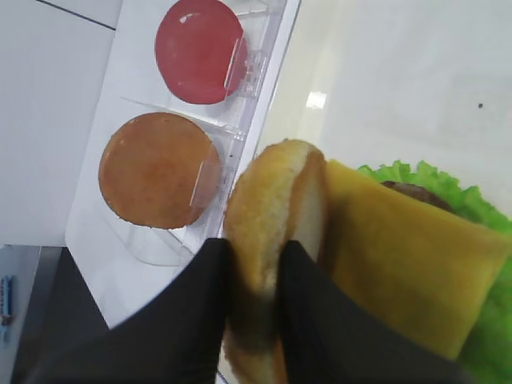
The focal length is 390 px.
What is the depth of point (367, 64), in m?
0.232
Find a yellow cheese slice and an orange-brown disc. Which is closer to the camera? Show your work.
Yellow cheese slice: pixel (418, 266), depth ≈ 12.3 cm
Orange-brown disc: pixel (161, 167), depth ≈ 29.4 cm
Comparison: 12.3 < 29.4
Closer: yellow cheese slice
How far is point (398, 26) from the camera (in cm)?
22.0
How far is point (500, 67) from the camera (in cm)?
17.7
